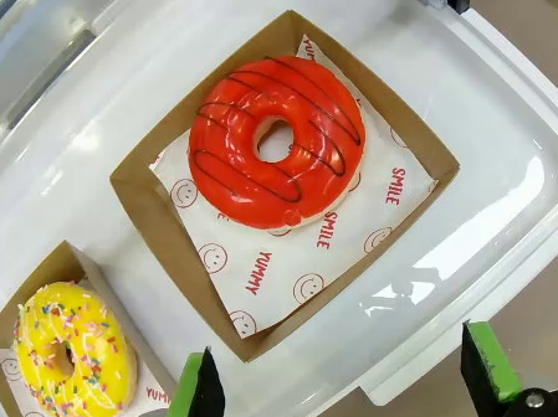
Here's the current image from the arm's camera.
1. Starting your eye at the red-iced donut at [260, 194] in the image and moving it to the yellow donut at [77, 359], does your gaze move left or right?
Left.
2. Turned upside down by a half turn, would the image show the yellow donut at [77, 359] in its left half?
No.
